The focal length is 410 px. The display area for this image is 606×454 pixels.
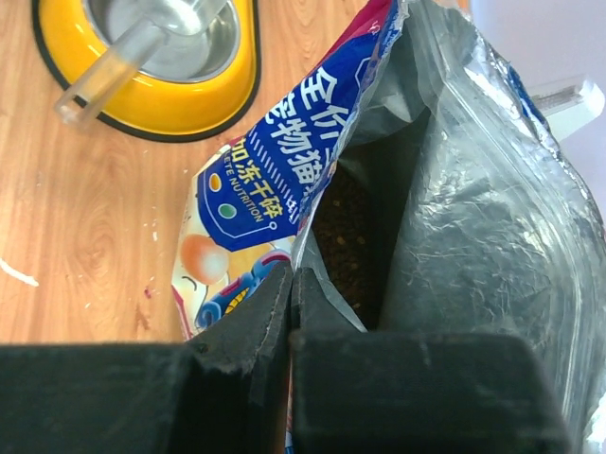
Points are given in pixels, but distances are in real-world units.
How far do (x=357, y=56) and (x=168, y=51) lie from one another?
0.885ft

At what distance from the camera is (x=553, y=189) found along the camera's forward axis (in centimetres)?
15.3

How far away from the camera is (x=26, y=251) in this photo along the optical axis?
0.321 m

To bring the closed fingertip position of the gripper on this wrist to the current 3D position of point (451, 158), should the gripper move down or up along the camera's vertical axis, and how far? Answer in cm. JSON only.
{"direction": "up", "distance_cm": 4.4}

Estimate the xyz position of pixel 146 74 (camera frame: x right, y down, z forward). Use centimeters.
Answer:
(-13.5, -13.2, 34.9)

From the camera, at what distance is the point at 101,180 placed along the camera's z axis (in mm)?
358

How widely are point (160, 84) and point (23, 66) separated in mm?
114

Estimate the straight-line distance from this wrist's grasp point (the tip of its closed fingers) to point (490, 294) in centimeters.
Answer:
7.9

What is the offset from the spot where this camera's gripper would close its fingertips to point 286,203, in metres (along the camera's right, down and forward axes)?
(-0.005, -0.028, 0.043)

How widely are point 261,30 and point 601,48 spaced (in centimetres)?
44.8

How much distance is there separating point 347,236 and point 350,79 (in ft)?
0.275

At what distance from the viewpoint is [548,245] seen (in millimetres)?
153

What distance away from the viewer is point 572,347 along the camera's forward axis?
15.7cm

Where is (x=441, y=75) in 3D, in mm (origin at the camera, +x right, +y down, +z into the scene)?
(51, -56, 149)

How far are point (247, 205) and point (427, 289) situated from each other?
10.4 cm

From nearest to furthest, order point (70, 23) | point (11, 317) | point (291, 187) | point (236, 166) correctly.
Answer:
point (291, 187)
point (236, 166)
point (11, 317)
point (70, 23)

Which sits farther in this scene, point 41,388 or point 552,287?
point 552,287

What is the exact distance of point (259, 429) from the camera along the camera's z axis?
68 mm

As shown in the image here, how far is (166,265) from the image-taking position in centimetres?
37.0

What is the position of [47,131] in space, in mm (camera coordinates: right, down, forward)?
(-216, -81, 344)

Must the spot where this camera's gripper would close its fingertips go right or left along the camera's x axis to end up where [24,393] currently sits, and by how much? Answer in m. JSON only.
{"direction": "left", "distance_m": 0.019}

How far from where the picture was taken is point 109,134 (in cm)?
36.8

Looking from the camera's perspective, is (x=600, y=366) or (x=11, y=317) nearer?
(x=600, y=366)

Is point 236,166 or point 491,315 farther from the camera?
point 236,166

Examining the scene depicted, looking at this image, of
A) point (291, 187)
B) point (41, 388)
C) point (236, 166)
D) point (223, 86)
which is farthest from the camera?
point (223, 86)

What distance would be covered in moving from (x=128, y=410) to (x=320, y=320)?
6.2 centimetres

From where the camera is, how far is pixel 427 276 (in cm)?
16.8
